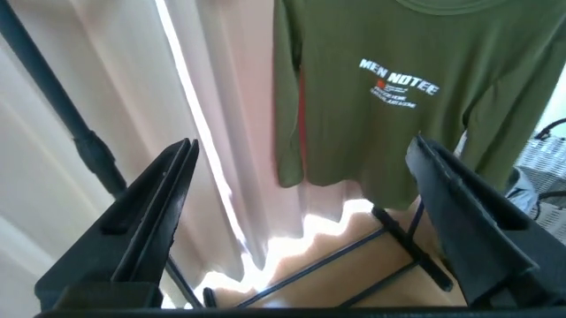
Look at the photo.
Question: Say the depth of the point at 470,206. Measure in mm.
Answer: 125

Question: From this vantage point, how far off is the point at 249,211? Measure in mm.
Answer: 844

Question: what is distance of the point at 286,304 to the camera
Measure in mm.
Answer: 995

